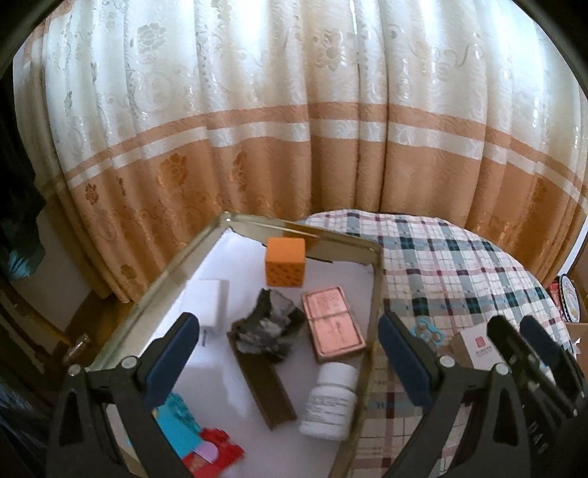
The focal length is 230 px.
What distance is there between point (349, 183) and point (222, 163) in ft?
0.768

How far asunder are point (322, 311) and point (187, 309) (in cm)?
12.3

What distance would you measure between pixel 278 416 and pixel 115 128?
0.647 m

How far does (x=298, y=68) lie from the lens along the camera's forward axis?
10.45 inches

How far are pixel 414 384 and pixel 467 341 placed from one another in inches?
5.99

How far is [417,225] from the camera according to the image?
0.315 m

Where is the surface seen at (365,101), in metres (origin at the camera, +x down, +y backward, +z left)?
(-0.239, -0.285, -0.125)

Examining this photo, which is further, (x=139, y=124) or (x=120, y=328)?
(x=139, y=124)

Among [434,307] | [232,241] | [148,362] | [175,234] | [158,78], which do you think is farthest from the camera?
[175,234]

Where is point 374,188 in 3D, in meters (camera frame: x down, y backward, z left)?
(-0.114, -0.375, -0.158)

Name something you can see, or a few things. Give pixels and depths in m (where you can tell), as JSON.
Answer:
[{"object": "orange cube", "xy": [285, 261], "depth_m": 0.217}, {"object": "plaid-covered counter", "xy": [459, 265], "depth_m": 0.247}, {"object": "gold-rimmed rectangular tray", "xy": [371, 330]}, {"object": "floor-length floral curtain", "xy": [294, 128], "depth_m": 0.335}]

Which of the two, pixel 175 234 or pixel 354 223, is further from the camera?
pixel 175 234

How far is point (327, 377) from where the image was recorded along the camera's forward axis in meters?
0.138

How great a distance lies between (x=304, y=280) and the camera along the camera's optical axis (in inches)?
9.71

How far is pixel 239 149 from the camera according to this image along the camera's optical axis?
0.375 metres

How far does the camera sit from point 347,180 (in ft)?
1.268

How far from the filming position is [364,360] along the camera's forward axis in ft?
0.520

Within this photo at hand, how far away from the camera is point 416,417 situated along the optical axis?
5.05 inches
